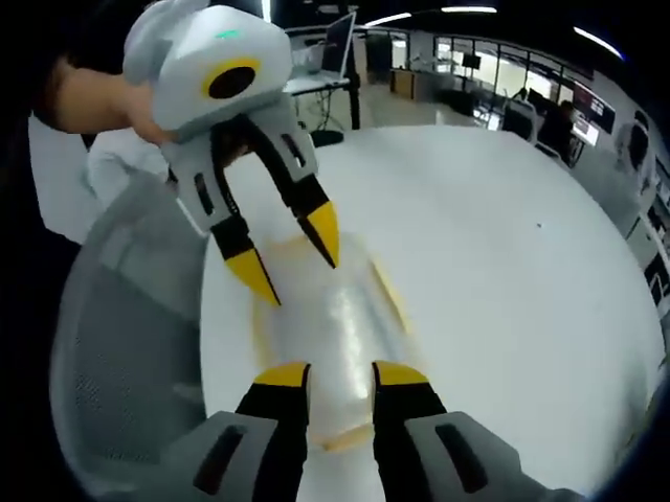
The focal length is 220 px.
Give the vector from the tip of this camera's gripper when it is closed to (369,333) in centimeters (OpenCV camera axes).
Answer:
(2.0, 2.3, 9.3)

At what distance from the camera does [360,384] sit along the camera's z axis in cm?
18.7

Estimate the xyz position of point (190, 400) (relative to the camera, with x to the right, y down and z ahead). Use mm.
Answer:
(-175, 167, 176)

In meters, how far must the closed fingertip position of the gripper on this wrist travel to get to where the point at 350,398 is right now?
0.093

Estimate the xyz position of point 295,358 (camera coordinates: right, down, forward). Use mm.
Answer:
(-44, 103, 207)

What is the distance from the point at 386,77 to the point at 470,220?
5.418m

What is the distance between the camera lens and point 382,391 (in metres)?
0.079

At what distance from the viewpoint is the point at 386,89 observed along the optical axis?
4218 millimetres

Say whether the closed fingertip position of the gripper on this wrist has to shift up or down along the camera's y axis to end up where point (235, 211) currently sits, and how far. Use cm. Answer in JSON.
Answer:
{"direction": "up", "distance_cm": 8.4}

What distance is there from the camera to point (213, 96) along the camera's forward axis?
71 mm

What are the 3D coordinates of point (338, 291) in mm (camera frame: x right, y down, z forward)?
(0, 39, 254)

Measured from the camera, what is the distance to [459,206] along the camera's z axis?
1.106 feet

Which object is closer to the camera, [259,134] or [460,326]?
[259,134]

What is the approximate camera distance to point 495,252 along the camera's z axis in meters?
0.270

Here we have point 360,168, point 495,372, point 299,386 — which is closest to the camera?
point 299,386

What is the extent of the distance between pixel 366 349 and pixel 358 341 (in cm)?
1.3

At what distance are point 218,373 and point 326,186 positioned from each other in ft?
1.120

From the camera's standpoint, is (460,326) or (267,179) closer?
(460,326)

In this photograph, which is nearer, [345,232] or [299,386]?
[299,386]

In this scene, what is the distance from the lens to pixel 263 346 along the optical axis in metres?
0.216

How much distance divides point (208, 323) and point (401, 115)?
3.643 meters

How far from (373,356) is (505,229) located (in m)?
0.304

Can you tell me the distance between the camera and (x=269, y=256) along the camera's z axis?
294 mm

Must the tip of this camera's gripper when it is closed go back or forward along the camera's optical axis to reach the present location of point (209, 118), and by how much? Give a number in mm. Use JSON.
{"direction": "back", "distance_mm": 40}

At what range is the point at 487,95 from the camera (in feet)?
9.111

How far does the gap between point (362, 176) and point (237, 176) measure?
29.0 centimetres

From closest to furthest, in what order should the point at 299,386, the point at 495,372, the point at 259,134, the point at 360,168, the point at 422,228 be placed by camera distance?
1. the point at 299,386
2. the point at 259,134
3. the point at 495,372
4. the point at 422,228
5. the point at 360,168
